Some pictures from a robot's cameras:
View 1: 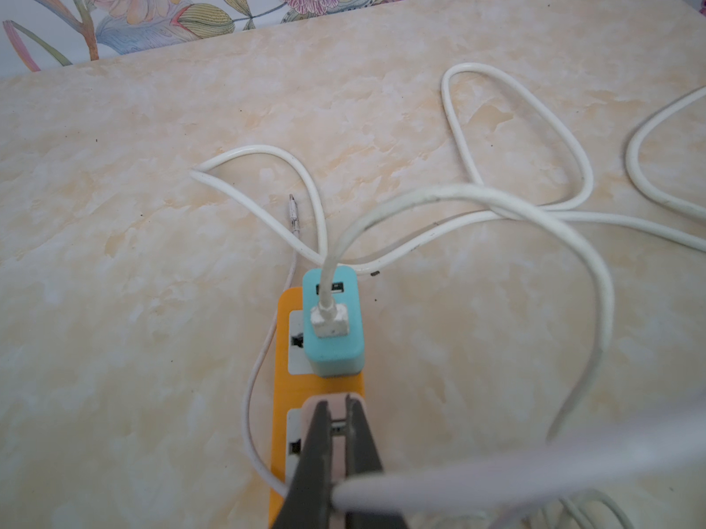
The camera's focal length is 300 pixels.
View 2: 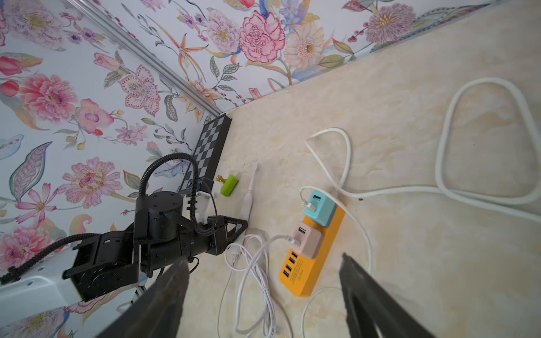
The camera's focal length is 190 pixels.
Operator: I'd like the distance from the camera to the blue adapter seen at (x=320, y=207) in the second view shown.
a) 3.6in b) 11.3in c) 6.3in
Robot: b
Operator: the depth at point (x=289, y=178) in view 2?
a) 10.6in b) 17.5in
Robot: b
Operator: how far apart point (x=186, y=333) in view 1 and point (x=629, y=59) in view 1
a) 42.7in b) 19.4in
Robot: b
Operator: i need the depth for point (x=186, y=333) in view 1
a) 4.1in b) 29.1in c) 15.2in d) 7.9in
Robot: d
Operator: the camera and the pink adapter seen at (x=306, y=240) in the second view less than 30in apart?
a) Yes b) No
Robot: a
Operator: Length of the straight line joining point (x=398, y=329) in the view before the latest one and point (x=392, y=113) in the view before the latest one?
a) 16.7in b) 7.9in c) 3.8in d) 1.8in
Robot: b
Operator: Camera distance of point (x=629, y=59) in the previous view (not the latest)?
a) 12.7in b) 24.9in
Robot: a
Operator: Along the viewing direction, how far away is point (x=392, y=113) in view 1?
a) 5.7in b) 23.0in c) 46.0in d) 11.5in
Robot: d
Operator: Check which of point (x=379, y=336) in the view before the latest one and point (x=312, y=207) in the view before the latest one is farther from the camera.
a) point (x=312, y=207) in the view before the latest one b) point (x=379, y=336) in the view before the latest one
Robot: a
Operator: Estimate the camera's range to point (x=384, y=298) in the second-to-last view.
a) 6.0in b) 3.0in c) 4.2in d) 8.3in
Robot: d
